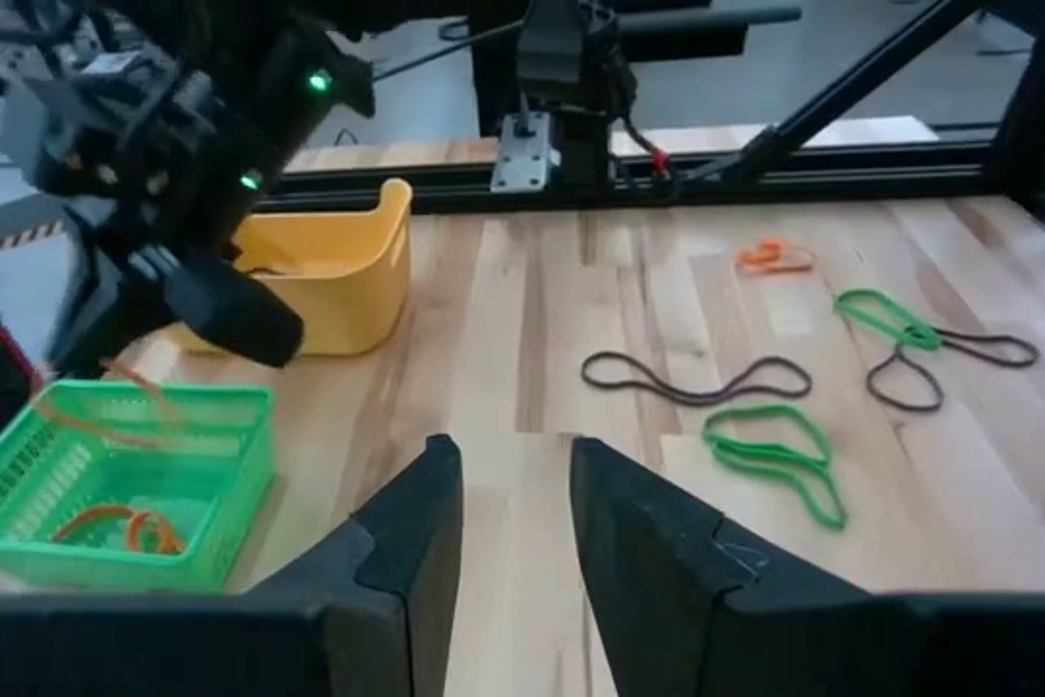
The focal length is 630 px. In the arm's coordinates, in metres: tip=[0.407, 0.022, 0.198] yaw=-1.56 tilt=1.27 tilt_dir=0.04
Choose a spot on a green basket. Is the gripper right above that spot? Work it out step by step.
Green basket: at (53, 471)
Going straight down, the gripper lands: below the image
Error right in the image ~ -0.272 m
Error up in the image ~ 0.176 m
Image right, in the arm's axes = (cos(yaw), sin(yaw)) = (cos(-1.56), sin(-1.56)) = (0.011, -1.000)
Image up, in the arm's axes = (-sin(yaw), cos(yaw)) = (1.000, 0.011)
Move = error right * image right + error up * image up = -0.272 * (0.011, -1.000) + 0.176 * (1.000, 0.011) = (0.173, 0.274) m
Goal = tip + move = (0.407, 0.022) + (0.173, 0.274) = (0.580, 0.296) m
Distance to move = sqrt(0.173**2 + 0.274**2) = 0.324 m
Lined up (within 0.02 m)? 0.324 >= 0.02, so no
